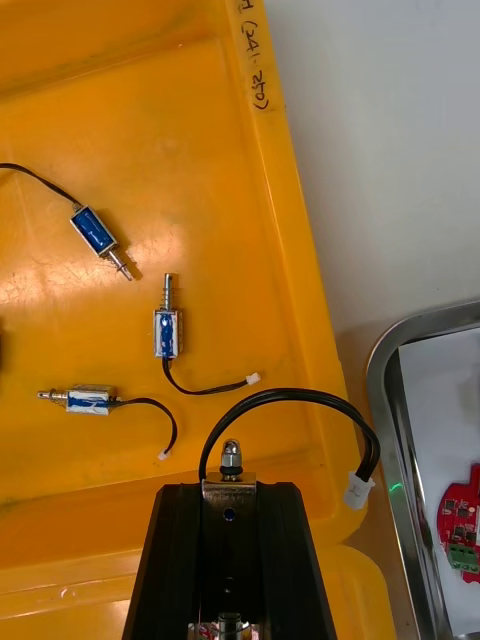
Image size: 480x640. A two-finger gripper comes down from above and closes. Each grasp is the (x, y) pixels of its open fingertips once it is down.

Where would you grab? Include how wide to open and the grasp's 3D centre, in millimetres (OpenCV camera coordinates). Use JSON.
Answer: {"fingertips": [[140, 338], [200, 333]], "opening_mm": 40, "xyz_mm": [-39, 17, 256]}

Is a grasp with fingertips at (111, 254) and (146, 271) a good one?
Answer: No

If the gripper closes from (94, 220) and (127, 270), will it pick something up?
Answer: No

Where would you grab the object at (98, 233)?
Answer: [[88, 263], [133, 227]]

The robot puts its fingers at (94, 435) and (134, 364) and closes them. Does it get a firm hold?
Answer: Yes

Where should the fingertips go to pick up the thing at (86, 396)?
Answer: [[101, 427], [124, 374]]

